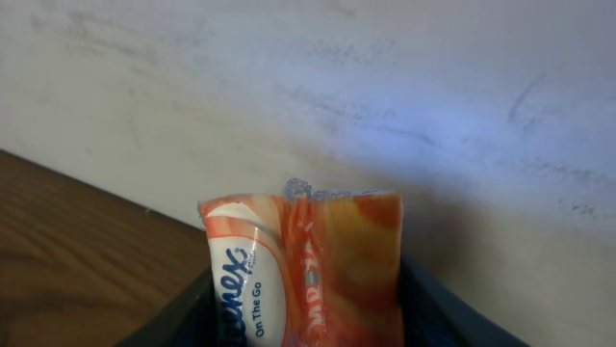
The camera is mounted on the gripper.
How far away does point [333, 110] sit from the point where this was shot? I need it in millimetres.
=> roughly 136 mm
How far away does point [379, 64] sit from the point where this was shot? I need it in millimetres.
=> roughly 116 mm
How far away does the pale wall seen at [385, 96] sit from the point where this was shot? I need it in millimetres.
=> roughly 124 mm
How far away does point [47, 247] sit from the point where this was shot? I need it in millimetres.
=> roughly 229 mm
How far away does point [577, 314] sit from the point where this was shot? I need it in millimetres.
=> roughly 164 mm
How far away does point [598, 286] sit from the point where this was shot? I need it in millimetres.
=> roughly 147 mm
